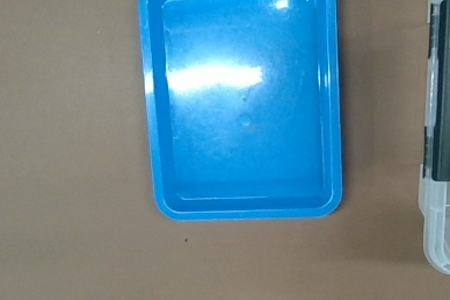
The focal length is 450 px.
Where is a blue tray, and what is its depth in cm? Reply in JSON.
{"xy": [241, 58], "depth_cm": 62.7}
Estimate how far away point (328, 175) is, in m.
0.618
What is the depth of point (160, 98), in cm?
62.8
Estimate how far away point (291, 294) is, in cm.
67.3
